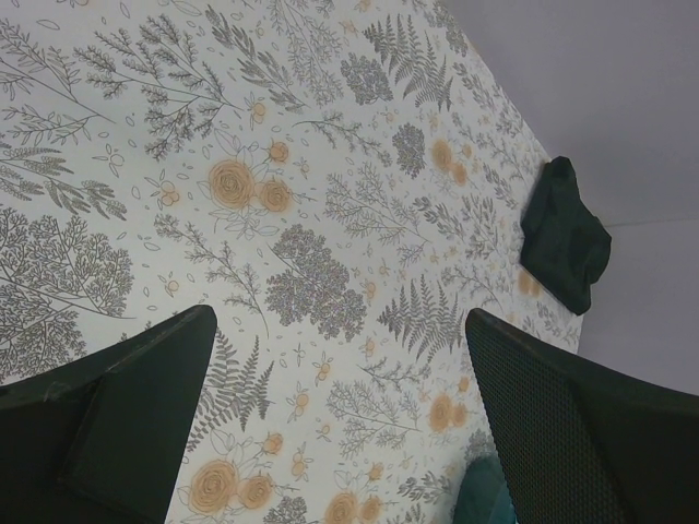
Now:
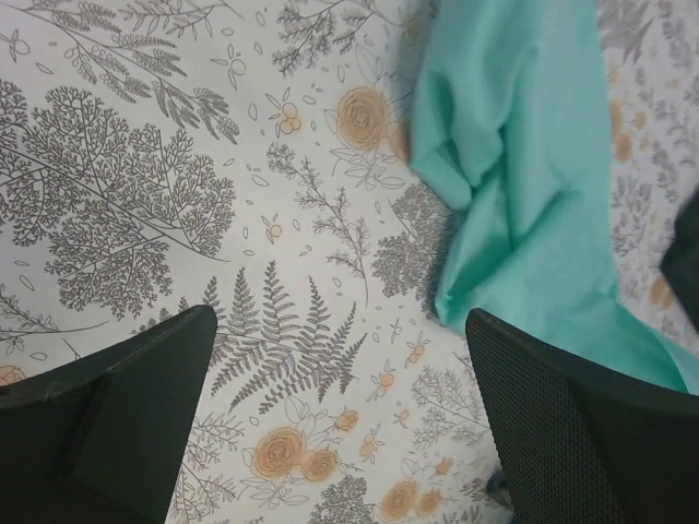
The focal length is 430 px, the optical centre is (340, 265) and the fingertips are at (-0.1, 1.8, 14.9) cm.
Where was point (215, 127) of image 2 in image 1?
[105, 209]
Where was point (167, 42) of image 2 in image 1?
[53, 149]
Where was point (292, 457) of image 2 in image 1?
[227, 489]
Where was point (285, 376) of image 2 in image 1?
[206, 411]
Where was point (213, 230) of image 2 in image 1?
[117, 294]
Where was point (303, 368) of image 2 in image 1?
[221, 402]
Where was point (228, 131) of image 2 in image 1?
[117, 211]
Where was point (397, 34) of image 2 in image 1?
[247, 116]
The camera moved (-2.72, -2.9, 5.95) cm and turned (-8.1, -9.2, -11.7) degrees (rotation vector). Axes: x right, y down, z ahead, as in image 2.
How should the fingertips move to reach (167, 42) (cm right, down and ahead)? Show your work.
In image 1: (53, 149)
Lens distortion: small
Corrected for the turn = (53, 149) rotated by (8.1, 9.2, 11.7) degrees = (164, 46)
Disparity in y = 46 - 42 = 4 px, too small to triangulate
Depth by eye: about 21.2 cm
Right of the camera: about -8.7 cm
Down from the camera: about -11.2 cm
From the fingertips = (right, down, depth) - fingertips = (-8.7, -11.2, 21.2) - (-0.1, 1.8, 14.9) = (-8.6, -13.0, 6.3) cm
Would closing now pinch that exact spot? no
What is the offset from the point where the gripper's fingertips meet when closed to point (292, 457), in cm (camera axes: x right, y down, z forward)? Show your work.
In image 1: (227, 489)
Lens distortion: small
Corrected for the turn = (227, 489) rotated by (8.1, 9.2, 11.7) degrees = (269, 393)
Disparity in y = 393 - 457 = -64 px
Pixels from centre = 393 - 265 = 128 px
Depth = (focal length * move down - pixels from centre * move ahead) / disparity = (430 * (-2.9) - 128 * 5.95) / (-64) = (-1247 - 761.6) / (-64) = -2008.6 / (-64) = 31.4 cm
Right of the camera = (x - centre x) * depth / focal length = (292 - 340) * 31.4 / 430 = -3.5 cm
Down from the camera = (y - centre y) * depth / focal length = (457 - 265) * 31.4 / 430 = 14.0 cm
From the fingertips = (right, down, depth) - fingertips = (-3.5, 14.0, 31.4) - (-0.1, 1.8, 14.9) = (-3.4, 12.2, 16.5) cm
Would closing now pinch that exact spot? no
